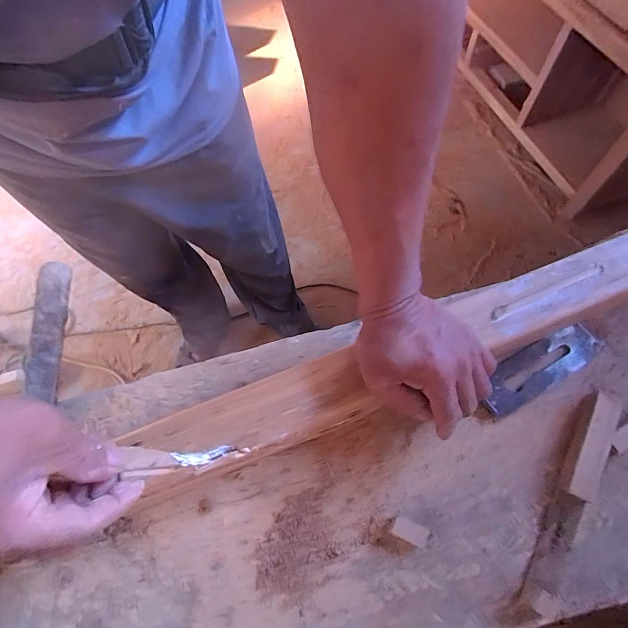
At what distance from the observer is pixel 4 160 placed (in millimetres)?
429

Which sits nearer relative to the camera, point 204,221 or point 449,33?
point 449,33

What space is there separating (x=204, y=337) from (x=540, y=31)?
1614mm

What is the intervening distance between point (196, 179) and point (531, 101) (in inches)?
61.74

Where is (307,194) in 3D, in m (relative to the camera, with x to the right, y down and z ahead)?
(-0.025, -0.469, 1.413)

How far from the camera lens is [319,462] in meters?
0.354

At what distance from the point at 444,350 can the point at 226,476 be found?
238 mm

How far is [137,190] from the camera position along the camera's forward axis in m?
0.531

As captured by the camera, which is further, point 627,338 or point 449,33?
point 627,338

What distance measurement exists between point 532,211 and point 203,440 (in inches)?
63.18

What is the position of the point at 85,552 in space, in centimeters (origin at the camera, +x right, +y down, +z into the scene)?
(-20.9, 21.8, 33.5)

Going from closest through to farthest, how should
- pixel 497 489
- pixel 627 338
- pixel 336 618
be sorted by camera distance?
pixel 336 618 → pixel 497 489 → pixel 627 338

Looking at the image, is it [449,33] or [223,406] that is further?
[223,406]

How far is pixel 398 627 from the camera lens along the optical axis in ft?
0.982

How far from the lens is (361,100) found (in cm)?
20.0

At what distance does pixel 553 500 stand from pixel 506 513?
4.3 cm

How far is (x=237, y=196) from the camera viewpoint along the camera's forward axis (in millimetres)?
609

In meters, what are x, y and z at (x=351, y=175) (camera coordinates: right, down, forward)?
(0.024, -0.089, 0.231)

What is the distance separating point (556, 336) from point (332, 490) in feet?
0.966

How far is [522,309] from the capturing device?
14.08 inches

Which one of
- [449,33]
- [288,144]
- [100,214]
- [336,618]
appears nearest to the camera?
[449,33]

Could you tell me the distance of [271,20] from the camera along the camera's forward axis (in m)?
1.949

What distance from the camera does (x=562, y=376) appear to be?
0.378 meters
